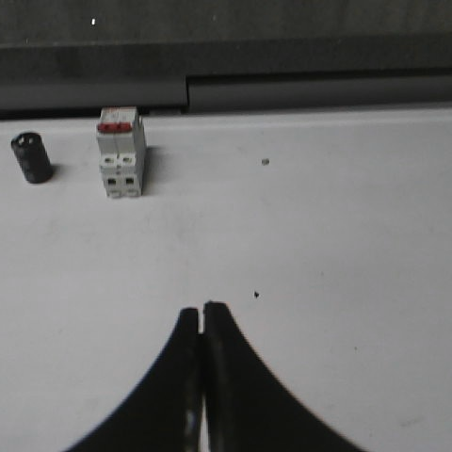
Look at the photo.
> What's the small dark cylinder's width (meters)?
~0.027 m
> At what distance from the camera does the small dark cylinder appear (meters)?
~0.459 m
> Guess the length of the small dark cylinder. Report lengths in meters.
~0.053 m
